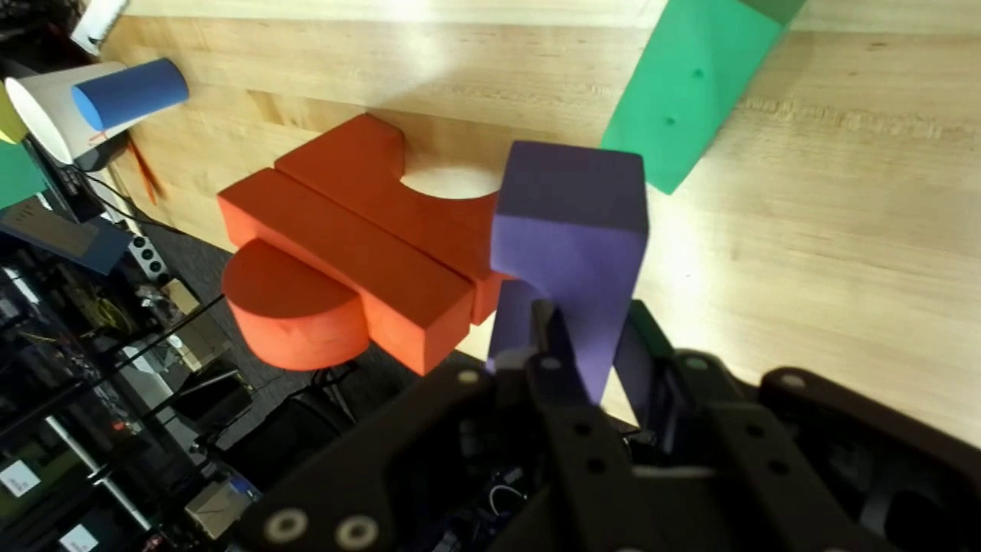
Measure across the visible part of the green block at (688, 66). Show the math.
Physical size ~ 3.7 cm
Opposite edges: (648, 40), (738, 100)
Size in pixels = sqrt((738 - 648)**2 + (100 - 40)**2) = 108 px
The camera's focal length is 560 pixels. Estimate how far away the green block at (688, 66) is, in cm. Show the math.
Distance = focal length * physical size / size in pixels = 560 * 3.7 / 108 = 19.2 cm
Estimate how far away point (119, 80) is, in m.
0.44
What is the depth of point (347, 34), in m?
0.33
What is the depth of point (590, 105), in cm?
26.3
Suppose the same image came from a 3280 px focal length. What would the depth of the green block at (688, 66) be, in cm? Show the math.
Distance = focal length * physical size / size in pixels = 3280 * 3.7 / 108 = 112.4 cm
